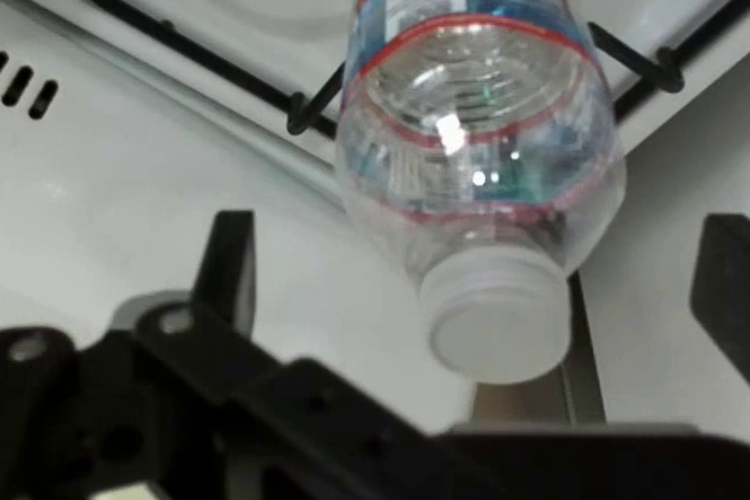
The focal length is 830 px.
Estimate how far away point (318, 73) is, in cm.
36.5
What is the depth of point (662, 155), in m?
0.41
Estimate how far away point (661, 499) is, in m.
0.09
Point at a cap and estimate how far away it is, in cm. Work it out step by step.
Position in the image: (493, 290)
Endpoints: (424, 314), (570, 314)
Apparent span = 570 - 424 = 146 px
True span ≈ 2.6 cm
Distance from the camera = focal length · true span / apparent span = 830 · 2.6 / 146 = 14.8 cm
